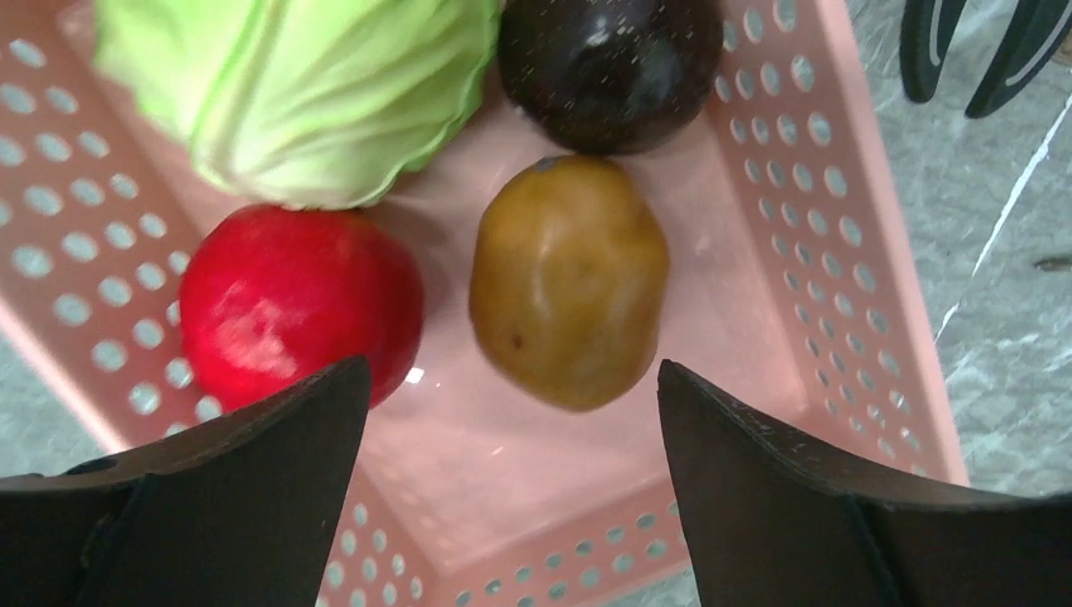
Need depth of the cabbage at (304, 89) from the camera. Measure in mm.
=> roughly 120 millimeters
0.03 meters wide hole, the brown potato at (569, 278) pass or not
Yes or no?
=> no
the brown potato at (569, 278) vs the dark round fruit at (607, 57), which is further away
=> the brown potato
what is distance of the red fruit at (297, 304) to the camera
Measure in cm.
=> roughly 14.8 centimeters
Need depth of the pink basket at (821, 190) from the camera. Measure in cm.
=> roughly 15.0 centimeters
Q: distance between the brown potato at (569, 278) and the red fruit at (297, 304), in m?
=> roughly 0.076 meters
